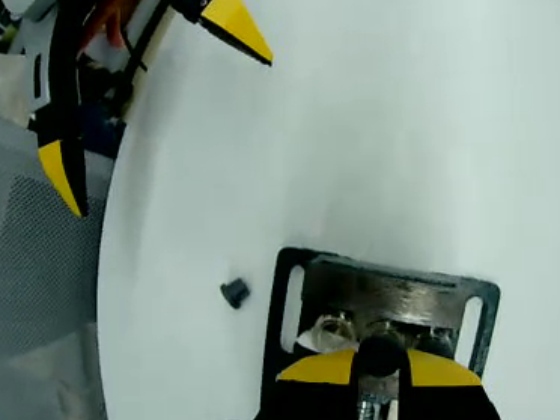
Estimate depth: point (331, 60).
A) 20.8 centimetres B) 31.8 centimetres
A
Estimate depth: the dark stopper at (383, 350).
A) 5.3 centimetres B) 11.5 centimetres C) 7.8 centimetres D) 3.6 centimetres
B
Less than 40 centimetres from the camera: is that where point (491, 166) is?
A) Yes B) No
A
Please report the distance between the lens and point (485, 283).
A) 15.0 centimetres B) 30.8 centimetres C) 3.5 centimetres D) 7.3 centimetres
A
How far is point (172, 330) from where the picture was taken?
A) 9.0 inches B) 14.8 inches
A
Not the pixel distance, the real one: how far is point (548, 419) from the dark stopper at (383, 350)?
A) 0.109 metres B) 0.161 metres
B
